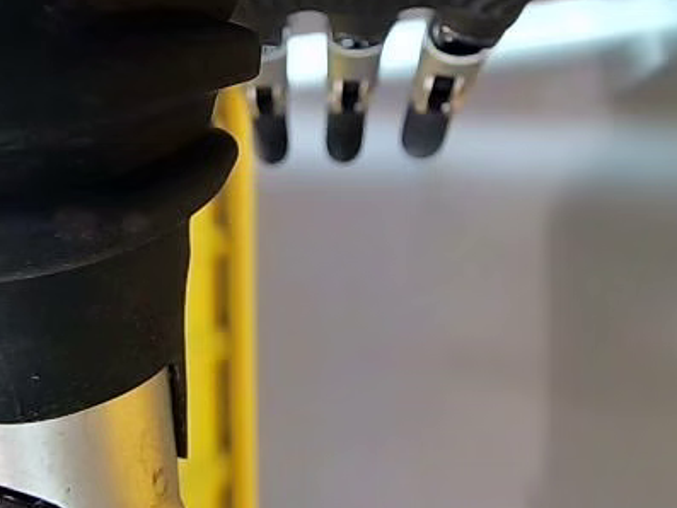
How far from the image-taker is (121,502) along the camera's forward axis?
0.09 m

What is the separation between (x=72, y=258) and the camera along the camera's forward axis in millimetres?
61

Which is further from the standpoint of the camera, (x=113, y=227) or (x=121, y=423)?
(x=121, y=423)

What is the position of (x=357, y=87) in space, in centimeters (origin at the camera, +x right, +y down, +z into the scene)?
(0.6, -5.7, 17.6)

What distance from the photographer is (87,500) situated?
8.8cm

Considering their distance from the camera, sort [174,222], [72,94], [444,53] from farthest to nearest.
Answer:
[444,53] > [174,222] > [72,94]

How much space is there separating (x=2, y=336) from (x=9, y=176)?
2.7cm

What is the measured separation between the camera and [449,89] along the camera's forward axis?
16.1 centimetres

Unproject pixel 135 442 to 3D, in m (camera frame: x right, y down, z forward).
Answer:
(-0.036, 0.033, 0.090)

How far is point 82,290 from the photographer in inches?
2.84

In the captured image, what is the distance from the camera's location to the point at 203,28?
61 millimetres

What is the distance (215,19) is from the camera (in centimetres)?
6.5

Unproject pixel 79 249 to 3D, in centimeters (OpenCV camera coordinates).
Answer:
(-3.2, 0.0, 6.1)

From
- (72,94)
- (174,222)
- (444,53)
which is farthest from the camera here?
(444,53)

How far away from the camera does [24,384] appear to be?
7.6 cm

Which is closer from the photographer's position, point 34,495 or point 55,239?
point 55,239

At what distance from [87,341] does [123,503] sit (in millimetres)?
35

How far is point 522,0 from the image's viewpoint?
0.336 ft

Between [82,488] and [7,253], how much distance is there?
0.05m

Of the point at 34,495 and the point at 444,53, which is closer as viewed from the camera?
the point at 34,495

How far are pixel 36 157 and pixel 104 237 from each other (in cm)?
1.3

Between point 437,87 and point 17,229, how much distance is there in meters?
0.13

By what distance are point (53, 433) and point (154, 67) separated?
0.06m
